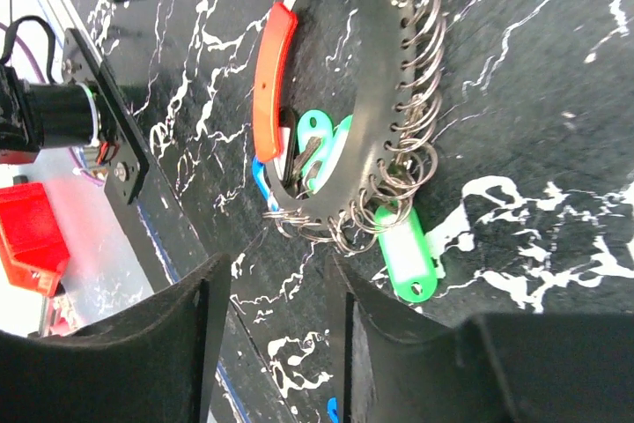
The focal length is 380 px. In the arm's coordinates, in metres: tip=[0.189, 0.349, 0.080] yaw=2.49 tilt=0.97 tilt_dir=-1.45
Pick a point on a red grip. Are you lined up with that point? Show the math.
Red grip: pixel (283, 19)
Where the gripper would land, going straight down: (361, 231)
Offset right in the picture ~ -0.046 m
Offset up in the picture ~ 0.103 m
Picture right, in the arm's axes = (cos(yaw), sin(yaw)) = (cos(2.49), sin(2.49)) = (-0.795, 0.606)
Picture up, in the arm's axes = (-sin(yaw), cos(yaw)) = (-0.606, -0.795)
Move = offset right * picture right + offset up * picture up = -0.046 * (-0.795, 0.606) + 0.103 * (-0.606, -0.795) = (-0.026, -0.110) m
Target = tip + move = (0.189, 0.349) + (-0.026, -0.110) = (0.163, 0.239) m
Distance to move = sqrt((-0.026)**2 + (-0.110)**2) = 0.113 m
Lined up (within 0.02 m)? 0.113 >= 0.02, so no
